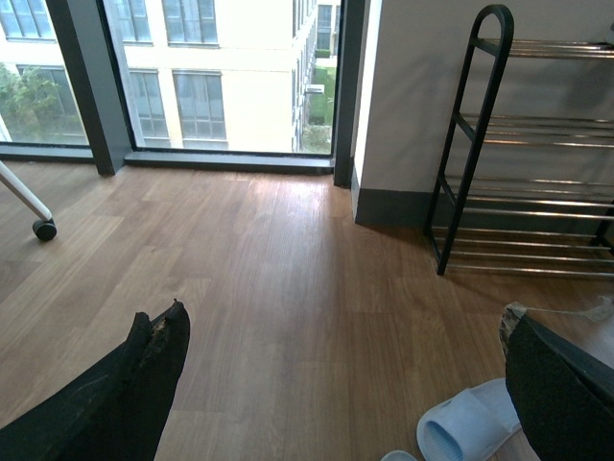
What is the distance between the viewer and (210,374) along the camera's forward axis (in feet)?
2.249

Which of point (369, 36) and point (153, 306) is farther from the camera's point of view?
point (369, 36)

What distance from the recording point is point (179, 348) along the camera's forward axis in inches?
3.65

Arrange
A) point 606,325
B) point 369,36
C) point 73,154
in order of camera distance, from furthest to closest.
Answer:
point 73,154 → point 369,36 → point 606,325

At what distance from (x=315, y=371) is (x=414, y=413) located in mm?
183

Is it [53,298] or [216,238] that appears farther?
[216,238]

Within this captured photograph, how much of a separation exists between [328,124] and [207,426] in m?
1.194

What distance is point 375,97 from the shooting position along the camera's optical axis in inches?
37.57

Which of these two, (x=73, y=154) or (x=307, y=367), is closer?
(x=307, y=367)

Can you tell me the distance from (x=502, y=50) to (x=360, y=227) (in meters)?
0.587

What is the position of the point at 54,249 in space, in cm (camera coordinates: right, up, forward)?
(-66.1, -3.4, 99.4)

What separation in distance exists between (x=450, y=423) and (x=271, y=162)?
111.4 cm

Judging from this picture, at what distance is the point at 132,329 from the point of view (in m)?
0.082

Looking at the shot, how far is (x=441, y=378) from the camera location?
684mm

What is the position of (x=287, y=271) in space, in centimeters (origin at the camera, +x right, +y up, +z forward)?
(-4.6, -8.4, 92.5)

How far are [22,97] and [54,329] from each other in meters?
1.246

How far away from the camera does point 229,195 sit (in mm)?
1263

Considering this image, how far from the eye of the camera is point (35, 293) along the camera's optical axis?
84.8cm

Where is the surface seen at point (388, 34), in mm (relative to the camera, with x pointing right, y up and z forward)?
(186, 461, 867)

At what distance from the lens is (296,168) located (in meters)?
1.454

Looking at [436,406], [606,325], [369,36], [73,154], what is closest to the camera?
[436,406]

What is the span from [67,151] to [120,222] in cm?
68.7

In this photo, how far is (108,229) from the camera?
42.54 inches
